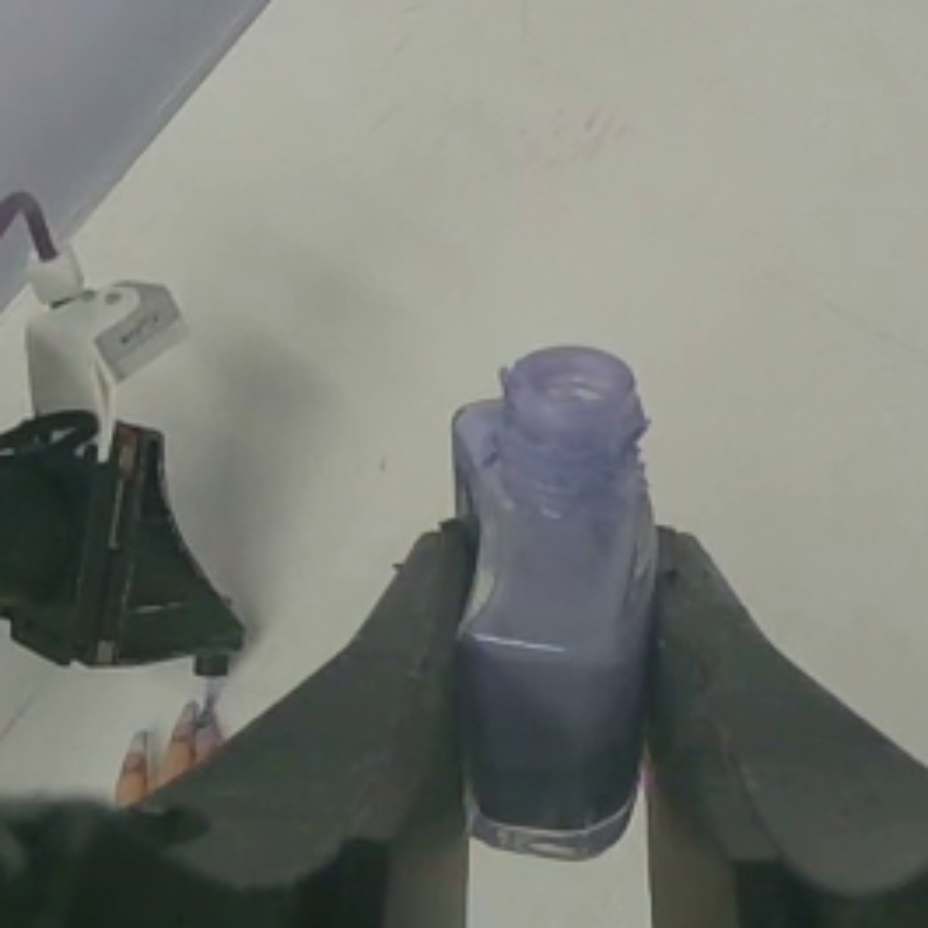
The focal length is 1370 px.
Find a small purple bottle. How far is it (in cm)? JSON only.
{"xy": [555, 635], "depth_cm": 11.6}
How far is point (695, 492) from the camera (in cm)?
59.8
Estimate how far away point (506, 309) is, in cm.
67.6
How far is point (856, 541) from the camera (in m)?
0.562
